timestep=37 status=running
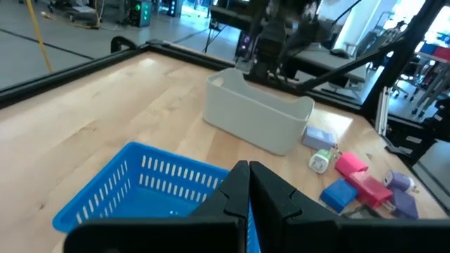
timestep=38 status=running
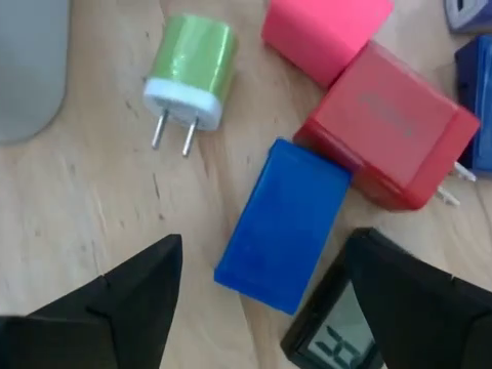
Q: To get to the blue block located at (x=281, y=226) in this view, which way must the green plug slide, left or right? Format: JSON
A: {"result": "right"}
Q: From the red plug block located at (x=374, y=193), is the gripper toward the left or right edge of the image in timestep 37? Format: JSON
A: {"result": "left"}
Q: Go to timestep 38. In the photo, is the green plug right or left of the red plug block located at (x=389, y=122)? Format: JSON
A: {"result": "left"}
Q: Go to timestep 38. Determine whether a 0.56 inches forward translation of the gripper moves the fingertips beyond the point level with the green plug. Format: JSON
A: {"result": false}
